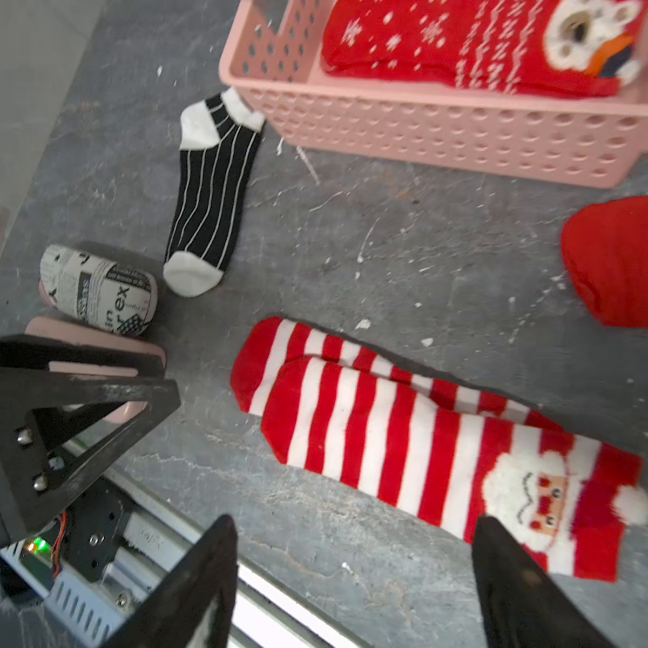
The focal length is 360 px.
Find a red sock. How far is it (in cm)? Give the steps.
Pixel: (454, 466)
Edges: (269, 396), (625, 525)
Span in pixels = √((625 - 269)² + (525 - 396)²) = 379 px
Physical span ≈ 24.3 cm
Depth = focal length · physical span / span in pixels = 360 · 24.3 / 379 = 23.1 cm
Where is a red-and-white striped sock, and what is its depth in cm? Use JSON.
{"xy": [281, 341], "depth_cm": 29.6}
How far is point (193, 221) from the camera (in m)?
0.35
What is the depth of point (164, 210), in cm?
37.6
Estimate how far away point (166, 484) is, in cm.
31.8
